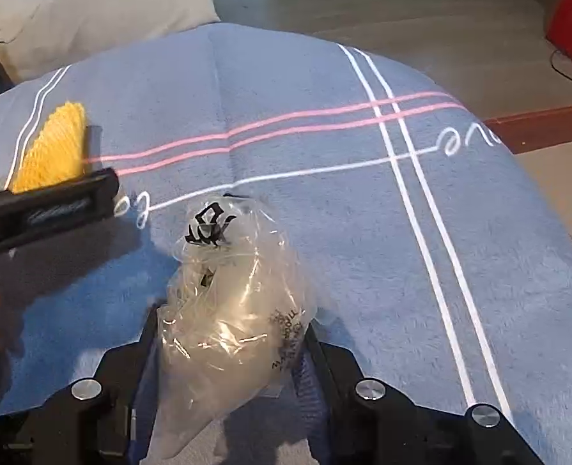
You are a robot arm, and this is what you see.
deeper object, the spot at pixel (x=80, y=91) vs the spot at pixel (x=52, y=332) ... the spot at pixel (x=80, y=91)
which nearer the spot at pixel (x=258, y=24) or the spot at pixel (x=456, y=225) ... the spot at pixel (x=456, y=225)
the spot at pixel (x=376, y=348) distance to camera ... 0.166 meters
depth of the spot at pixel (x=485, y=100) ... 1.010 meters
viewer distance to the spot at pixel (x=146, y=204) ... 0.235 meters
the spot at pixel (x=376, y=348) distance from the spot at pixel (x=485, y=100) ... 1.099 meters
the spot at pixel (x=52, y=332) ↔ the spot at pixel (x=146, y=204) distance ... 0.099 meters
